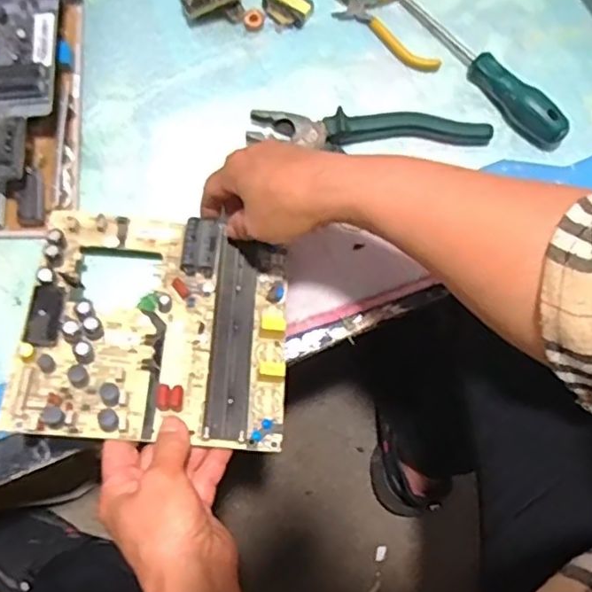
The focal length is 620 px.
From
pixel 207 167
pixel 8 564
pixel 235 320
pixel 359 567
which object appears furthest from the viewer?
pixel 359 567

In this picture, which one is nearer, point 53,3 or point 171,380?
point 171,380

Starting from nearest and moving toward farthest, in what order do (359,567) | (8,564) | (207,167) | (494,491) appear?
(494,491) → (207,167) → (8,564) → (359,567)

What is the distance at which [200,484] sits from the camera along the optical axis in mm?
411

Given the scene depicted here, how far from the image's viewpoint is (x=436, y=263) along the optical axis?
34.5 centimetres

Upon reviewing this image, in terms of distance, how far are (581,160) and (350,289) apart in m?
0.223

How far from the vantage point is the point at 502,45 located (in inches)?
21.41

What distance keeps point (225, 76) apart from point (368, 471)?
482 mm

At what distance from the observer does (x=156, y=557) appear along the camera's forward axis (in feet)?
1.076

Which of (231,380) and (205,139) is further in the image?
(205,139)

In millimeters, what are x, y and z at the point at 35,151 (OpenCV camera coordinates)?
(-211, -117, 500)

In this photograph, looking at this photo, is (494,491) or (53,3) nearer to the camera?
(494,491)

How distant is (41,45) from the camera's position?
0.483 metres

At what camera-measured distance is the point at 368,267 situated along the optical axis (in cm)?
50.5

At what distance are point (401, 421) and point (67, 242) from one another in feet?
1.295

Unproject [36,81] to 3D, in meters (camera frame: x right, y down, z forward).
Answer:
(-0.196, -0.161, 0.469)

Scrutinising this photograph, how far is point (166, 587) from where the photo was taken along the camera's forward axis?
31.8 centimetres

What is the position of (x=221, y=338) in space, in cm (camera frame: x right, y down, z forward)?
(-5.5, 3.2, 44.6)

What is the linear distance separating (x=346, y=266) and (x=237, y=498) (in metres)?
0.363

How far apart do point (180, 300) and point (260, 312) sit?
0.202ft

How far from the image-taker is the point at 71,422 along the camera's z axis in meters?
0.397

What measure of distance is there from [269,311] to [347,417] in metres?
0.330

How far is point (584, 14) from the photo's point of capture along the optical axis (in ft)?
1.822
